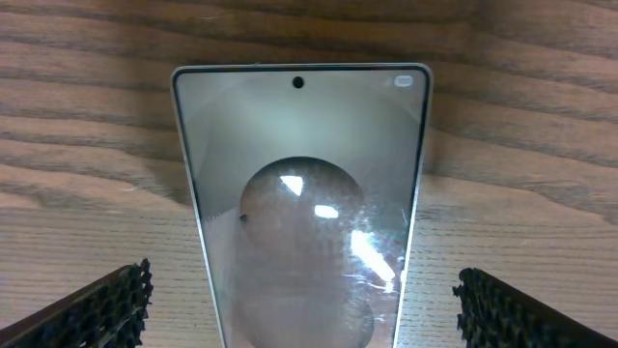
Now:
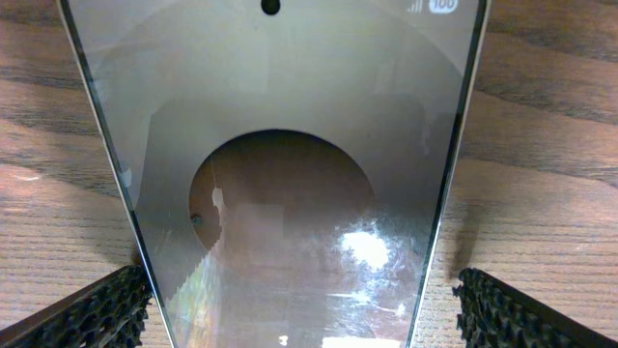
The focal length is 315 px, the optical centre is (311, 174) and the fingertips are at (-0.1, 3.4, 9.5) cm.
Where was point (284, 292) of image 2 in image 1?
[303, 273]
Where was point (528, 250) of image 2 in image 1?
[486, 244]
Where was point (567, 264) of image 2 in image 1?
[518, 255]
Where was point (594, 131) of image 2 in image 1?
[521, 156]
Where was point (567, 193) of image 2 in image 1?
[509, 200]
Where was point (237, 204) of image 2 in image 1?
[272, 207]
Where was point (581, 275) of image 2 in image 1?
[530, 264]
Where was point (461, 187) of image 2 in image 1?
[429, 195]
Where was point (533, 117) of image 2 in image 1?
[477, 146]
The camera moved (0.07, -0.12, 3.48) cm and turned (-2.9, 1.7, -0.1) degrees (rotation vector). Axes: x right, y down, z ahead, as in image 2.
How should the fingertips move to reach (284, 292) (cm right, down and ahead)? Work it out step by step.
Match in image 1: (303, 273)
Lens distortion: small
Without the rotation = (303, 273) rotated by (2.9, -1.7, 0.1) degrees = (294, 256)
Parallax in y = 256 - 292 = -36 px
Pixels from centre = 256 - 174 = 82 px
Depth = (focal length * move down - pixels from centre * move ahead) / parallax = (315 * (-0.12) - 82 * 3.48) / (-36) = (-37.8 - 285.36) / (-36) = -323.16 / (-36) = 9.0 cm
Right of the camera = (x - centre x) * depth / focal length = (284 - 311) * 9.0 / 315 = -0.8 cm
Down from the camera = (y - centre y) * depth / focal length = (292 - 174) * 9.0 / 315 = 3.4 cm
From the fingertips = (right, down, depth) - fingertips = (-0.8, 3.4, 9.0) - (-0.1, 3.4, 9.5) = (-0.7, 0.0, -0.5) cm
Would closing now pinch that exact spot? yes
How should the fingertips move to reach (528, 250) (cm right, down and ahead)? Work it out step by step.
Match in image 1: (486, 244)
Lens distortion: small
Without the rotation = (486, 244) rotated by (2.9, -1.7, 0.1) degrees = (472, 227)
Parallax in x = 472 - 528 = -56 px
Pixels from centre = 472 - 311 = 161 px
Depth = (focal length * move right - pixels from centre * move ahead) / parallax = (315 * 0.07 - 161 * 3.48) / (-56) = (22.05 - 560.28) / (-56) = -538.23 / (-56) = 9.6 cm
Right of the camera = (x - centre x) * depth / focal length = (528 - 311) * 9.6 / 315 = 6.6 cm
Down from the camera = (y - centre y) * depth / focal length = (250 - 174) * 9.6 / 315 = 2.3 cm
From the fingertips = (right, down, depth) - fingertips = (6.6, 2.3, 9.6) - (-0.1, 3.4, 9.5) = (6.7, -1.1, 0.1) cm
Would closing now pinch that exact spot? no
